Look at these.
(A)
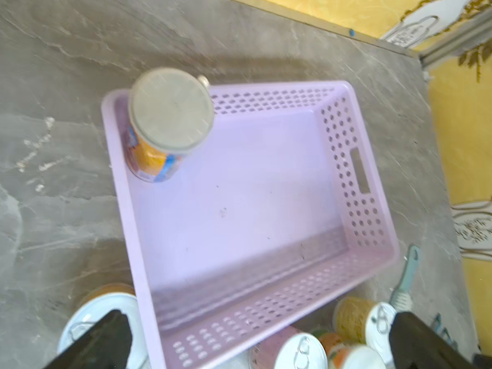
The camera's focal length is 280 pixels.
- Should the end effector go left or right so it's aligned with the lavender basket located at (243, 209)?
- Left.
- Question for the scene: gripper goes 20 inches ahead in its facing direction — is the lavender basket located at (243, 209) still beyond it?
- No.
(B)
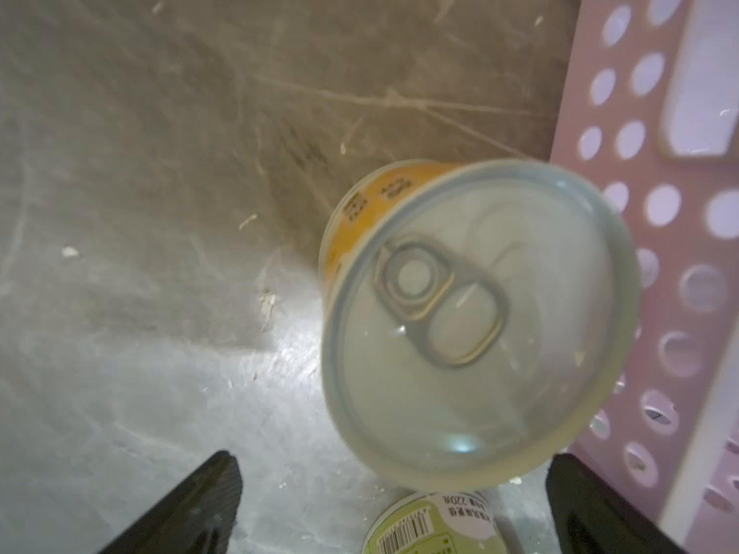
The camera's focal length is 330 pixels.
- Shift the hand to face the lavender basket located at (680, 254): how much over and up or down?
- Right 2.4 inches, up 2.4 inches.
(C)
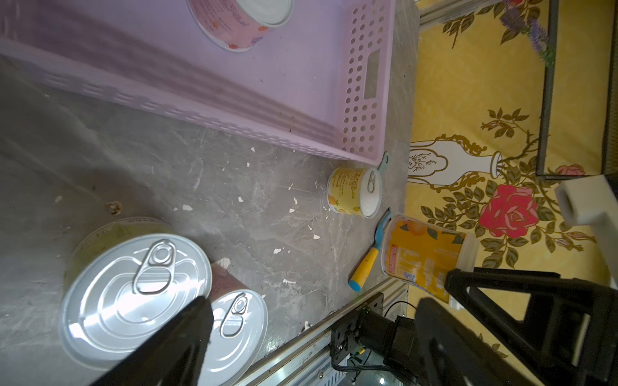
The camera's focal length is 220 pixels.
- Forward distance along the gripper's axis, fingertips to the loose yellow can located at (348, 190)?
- About 9.0 inches.
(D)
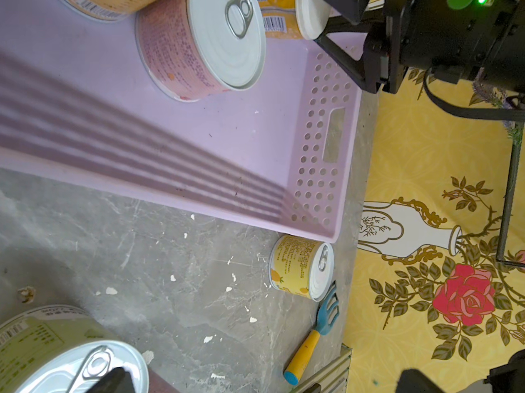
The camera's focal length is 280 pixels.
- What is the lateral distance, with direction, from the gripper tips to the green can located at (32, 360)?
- Left 4.3 inches.
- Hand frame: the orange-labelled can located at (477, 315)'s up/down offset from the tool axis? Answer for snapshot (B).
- Up 2.0 inches.
